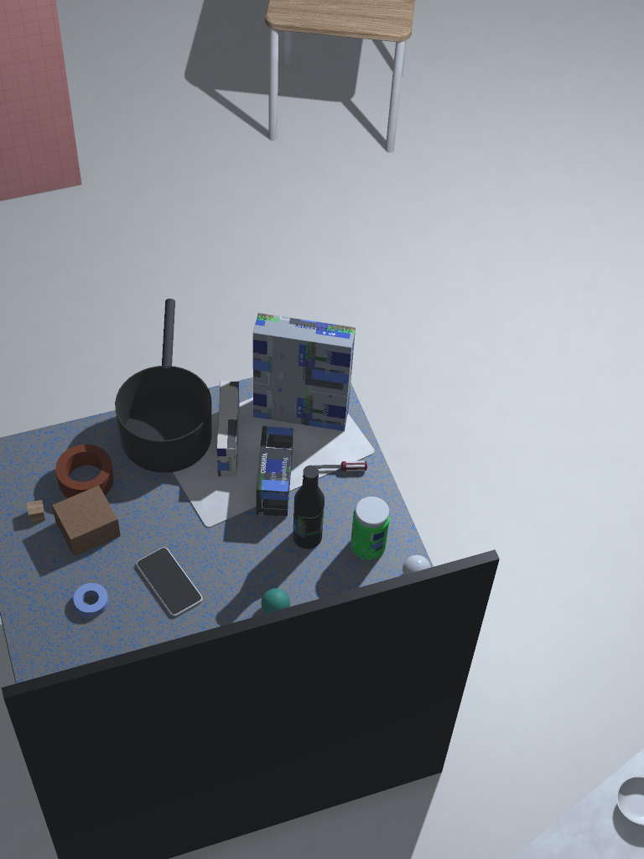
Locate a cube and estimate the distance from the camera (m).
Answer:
(36, 511), 2.760 m

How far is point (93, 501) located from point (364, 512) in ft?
1.80

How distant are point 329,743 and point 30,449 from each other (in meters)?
0.88

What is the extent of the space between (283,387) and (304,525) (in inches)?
12.77

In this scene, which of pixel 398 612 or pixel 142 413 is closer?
pixel 398 612

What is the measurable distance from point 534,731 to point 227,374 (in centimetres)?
130.5

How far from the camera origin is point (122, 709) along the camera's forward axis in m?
2.35

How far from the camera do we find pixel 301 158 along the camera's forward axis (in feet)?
14.28

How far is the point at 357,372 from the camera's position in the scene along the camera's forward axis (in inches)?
150.87

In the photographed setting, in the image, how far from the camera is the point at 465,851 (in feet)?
9.92

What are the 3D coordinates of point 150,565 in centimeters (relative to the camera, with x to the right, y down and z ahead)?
(-34.2, 27.2, 271.9)

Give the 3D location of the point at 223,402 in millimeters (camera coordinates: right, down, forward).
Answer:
(-206, -57, 2854)

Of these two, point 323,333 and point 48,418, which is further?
point 48,418

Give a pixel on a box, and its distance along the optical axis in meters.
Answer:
(302, 371), 2.805 meters

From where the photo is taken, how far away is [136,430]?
2920 millimetres

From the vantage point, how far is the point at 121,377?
12.440 ft

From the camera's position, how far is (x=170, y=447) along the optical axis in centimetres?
279.0

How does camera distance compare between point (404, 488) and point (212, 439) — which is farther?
point (404, 488)

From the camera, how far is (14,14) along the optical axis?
3.69 meters
